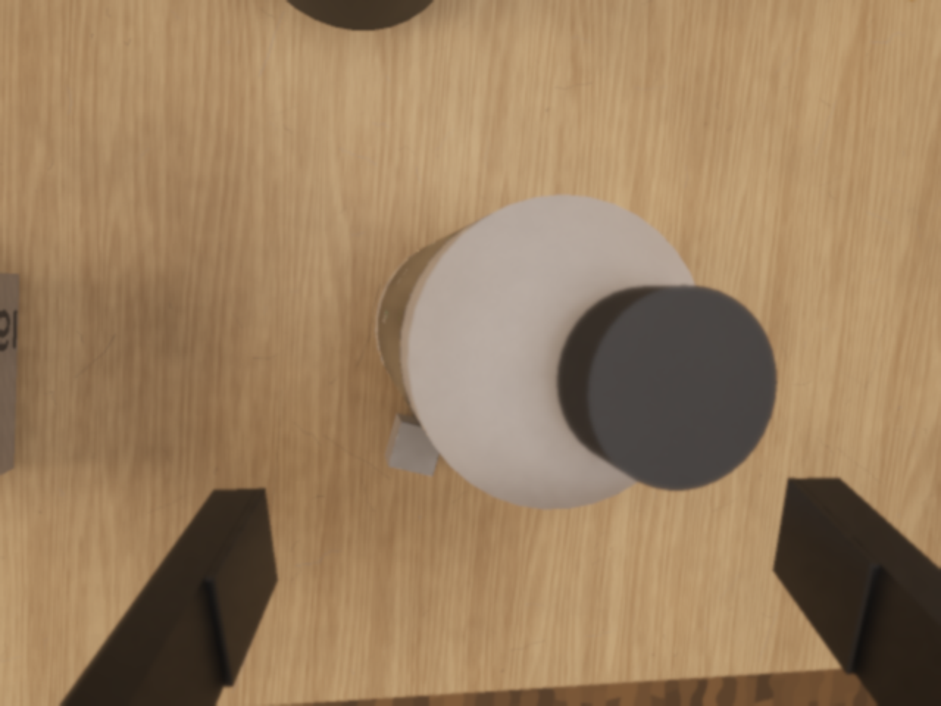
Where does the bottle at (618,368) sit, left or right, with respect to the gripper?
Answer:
right
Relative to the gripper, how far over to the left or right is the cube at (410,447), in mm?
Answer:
left by 31 millimetres
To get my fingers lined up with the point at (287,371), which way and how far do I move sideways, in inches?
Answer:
left by 3 inches
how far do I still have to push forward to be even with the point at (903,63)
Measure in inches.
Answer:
about 8 inches
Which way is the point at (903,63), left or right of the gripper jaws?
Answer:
right
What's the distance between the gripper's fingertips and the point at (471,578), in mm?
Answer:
about 153 millimetres
